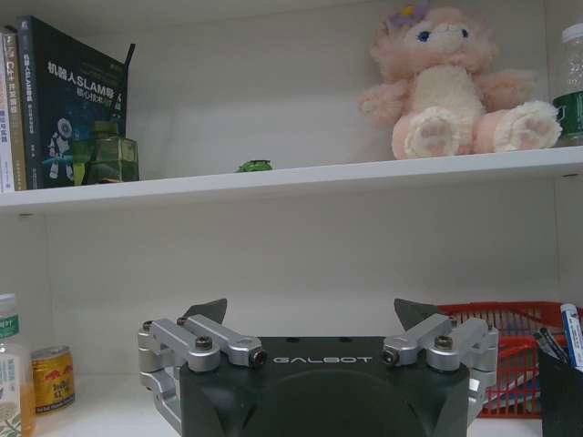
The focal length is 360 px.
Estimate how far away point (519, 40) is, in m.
0.61
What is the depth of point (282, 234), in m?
0.66
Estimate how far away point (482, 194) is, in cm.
62.4
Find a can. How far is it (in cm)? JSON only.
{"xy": [52, 377], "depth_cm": 56.6}
